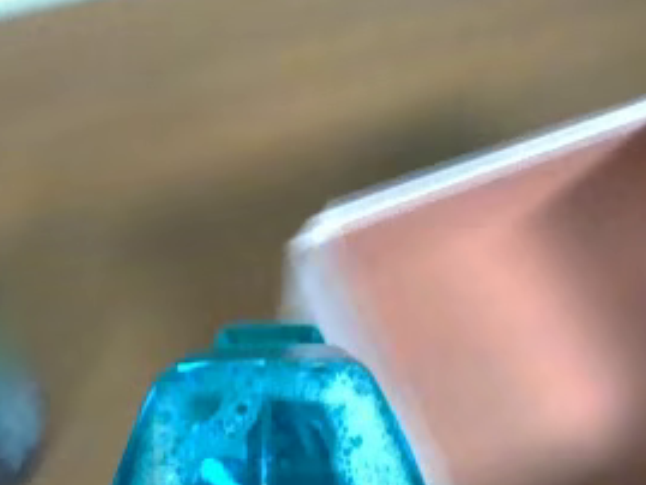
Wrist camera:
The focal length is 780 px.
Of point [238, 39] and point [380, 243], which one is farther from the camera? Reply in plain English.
Point [238, 39] is the farther one.
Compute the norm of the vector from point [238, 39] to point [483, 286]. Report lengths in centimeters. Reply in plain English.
Approximately 21.0 cm.
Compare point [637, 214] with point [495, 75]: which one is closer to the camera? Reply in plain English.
Point [637, 214] is the nearer one.
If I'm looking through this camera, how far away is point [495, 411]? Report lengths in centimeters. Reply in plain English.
Around 39.1 cm.
